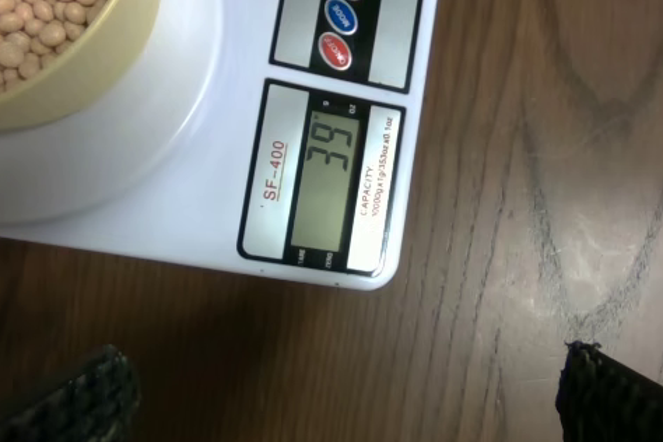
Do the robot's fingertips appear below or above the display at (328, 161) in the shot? Below
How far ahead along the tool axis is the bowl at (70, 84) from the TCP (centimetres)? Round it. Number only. 5
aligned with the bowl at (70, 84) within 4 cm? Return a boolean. False
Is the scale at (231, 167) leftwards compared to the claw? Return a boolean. True
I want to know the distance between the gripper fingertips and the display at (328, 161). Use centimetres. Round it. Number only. 10
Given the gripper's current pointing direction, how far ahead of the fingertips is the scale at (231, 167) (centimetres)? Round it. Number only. 9
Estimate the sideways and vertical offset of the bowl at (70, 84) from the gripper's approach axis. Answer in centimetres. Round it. 7 left and 5 up
